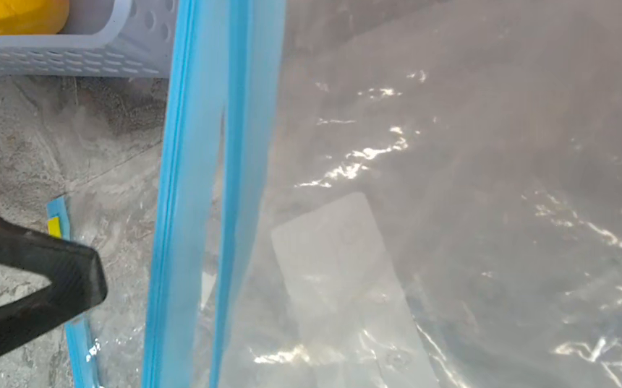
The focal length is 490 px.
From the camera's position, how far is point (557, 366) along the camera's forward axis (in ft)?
0.708

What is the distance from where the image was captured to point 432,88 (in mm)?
237

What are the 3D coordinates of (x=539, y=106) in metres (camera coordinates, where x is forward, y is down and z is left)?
(0.223, -0.035, -0.091)

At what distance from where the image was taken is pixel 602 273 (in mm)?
214

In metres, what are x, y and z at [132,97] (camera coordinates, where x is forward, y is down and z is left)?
(0.290, -0.058, 0.115)

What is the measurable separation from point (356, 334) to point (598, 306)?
0.305 ft

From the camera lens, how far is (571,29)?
22.2cm

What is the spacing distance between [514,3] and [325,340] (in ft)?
0.545

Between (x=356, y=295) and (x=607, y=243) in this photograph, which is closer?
(x=607, y=243)

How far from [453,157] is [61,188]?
0.786 feet

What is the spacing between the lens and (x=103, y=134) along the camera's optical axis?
295mm

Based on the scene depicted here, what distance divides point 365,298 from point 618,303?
0.305 feet

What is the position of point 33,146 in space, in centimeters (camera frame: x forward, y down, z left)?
(31.3, -3.1, 19.9)

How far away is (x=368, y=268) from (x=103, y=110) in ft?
0.624

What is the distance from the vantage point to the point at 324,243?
0.246 metres

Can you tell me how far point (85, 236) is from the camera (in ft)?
0.958

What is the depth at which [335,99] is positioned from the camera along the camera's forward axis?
0.249 m

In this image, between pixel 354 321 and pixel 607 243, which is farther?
pixel 354 321

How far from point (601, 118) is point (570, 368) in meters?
0.091

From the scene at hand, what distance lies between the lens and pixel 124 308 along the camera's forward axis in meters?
0.279

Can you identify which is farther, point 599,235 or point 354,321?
point 354,321
